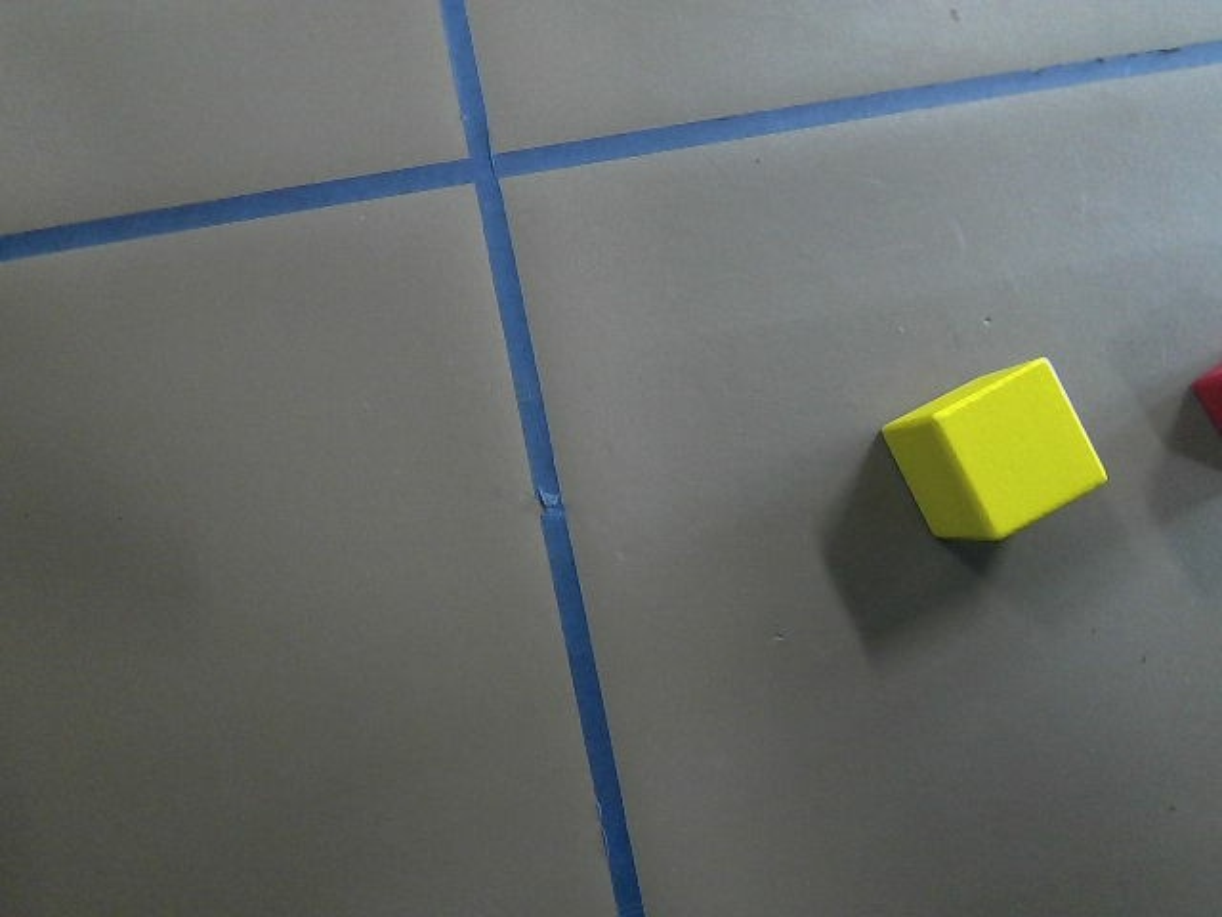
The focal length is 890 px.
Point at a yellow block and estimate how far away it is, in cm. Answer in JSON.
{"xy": [990, 457], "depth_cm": 30.9}
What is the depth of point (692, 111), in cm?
35.9
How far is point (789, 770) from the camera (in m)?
0.345
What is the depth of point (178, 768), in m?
0.325
